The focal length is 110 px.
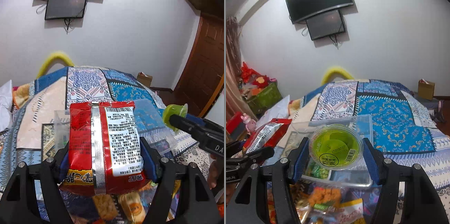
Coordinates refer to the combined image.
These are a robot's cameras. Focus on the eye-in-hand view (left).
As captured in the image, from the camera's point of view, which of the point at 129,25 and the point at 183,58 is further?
the point at 183,58

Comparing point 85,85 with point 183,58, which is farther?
point 183,58

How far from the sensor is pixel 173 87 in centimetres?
193.9

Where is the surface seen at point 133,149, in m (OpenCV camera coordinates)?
(0.019, 0.033, 0.089)

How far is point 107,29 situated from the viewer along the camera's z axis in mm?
920

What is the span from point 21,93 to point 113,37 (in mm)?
1103

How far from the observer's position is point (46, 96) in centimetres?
32.7

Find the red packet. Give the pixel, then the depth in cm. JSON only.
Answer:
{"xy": [102, 146], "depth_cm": 8.8}

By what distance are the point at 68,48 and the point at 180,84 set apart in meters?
2.038

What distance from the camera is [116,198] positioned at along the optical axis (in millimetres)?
168

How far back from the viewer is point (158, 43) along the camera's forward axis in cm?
121.3

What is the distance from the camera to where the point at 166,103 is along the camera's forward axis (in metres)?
1.718

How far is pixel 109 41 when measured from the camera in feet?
3.404

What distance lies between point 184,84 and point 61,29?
2161 millimetres

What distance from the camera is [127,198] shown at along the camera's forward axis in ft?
0.512

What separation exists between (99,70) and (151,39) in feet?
3.873

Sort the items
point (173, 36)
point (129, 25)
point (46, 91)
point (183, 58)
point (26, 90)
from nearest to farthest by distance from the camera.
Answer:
point (46, 91) < point (26, 90) < point (129, 25) < point (173, 36) < point (183, 58)

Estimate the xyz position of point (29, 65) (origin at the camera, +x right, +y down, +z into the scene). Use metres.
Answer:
(-0.958, -0.548, 0.858)
